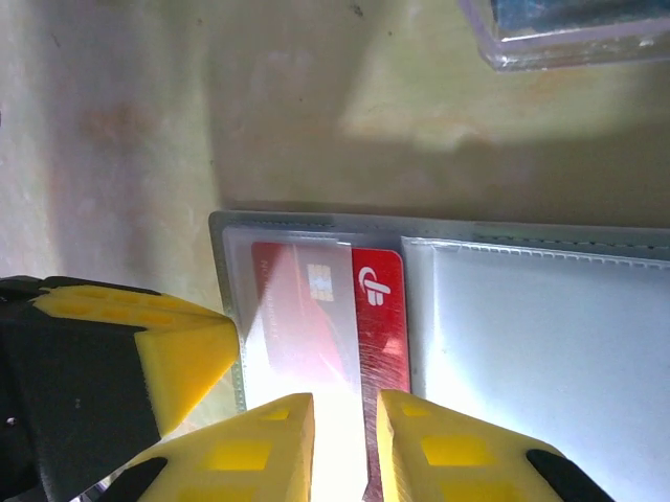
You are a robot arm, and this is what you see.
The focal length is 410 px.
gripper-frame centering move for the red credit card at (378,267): right 9 mm / up 22 mm
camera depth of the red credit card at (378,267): 111 mm
